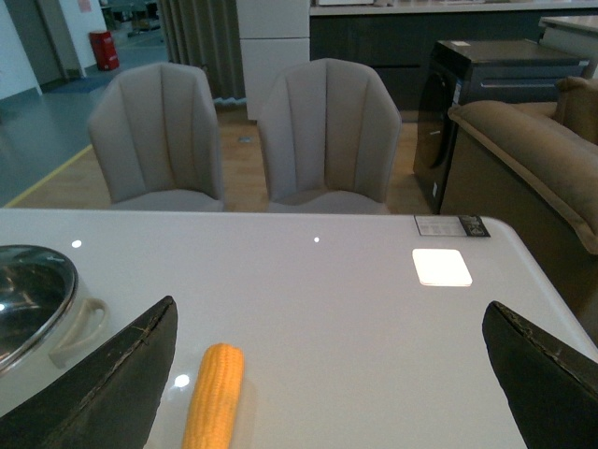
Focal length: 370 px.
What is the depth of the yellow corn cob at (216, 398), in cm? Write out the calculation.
True size: about 4.8 cm
Edges: (194, 393), (237, 403)
Size in pixels = sqrt((237 - 194)^2 + (403 - 393)^2) = 44 px
Distance = focal length * true size / size in pixels = 370 * 4.8 / 44 = 40.4 cm
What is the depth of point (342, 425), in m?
0.420
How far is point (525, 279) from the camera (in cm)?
63.9
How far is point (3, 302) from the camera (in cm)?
46.4
